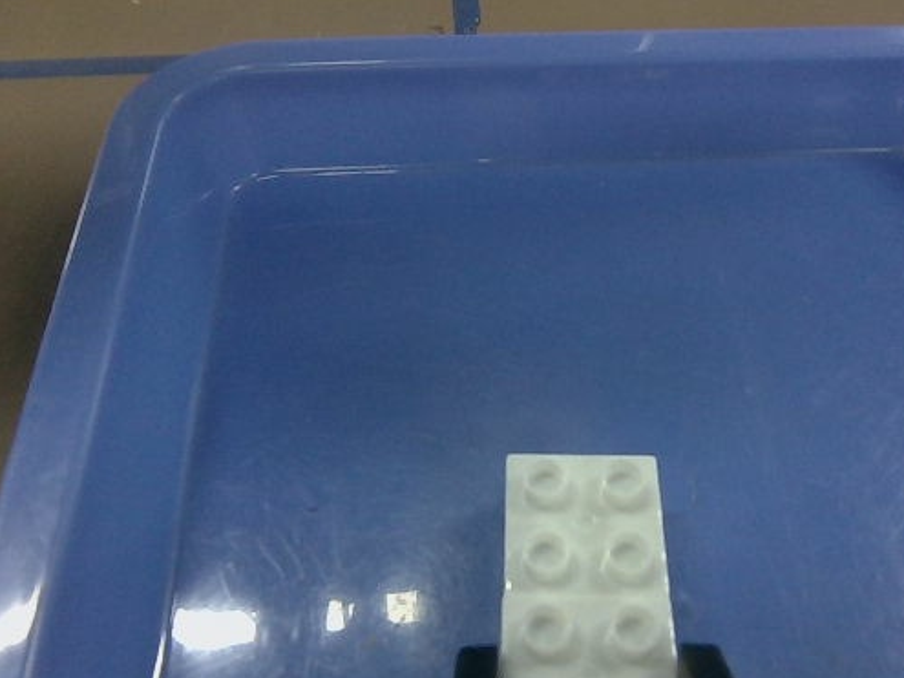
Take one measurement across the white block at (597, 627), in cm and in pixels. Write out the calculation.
Physical size ≈ 3.1 cm
Edge pixels: (503, 627), (672, 627)
Size in the image = 672 - 503 = 169 px
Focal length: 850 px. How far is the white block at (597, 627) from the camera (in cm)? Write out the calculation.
Depth = focal length · physical size / size in the image = 850 · 3.1 / 169 = 15.6 cm
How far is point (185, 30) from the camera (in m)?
0.303
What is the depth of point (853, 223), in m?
0.252
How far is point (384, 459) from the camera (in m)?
0.202
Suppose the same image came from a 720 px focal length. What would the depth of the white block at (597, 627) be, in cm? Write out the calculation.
Depth = focal length · physical size / size in the image = 720 · 3.1 / 169 = 13.2 cm
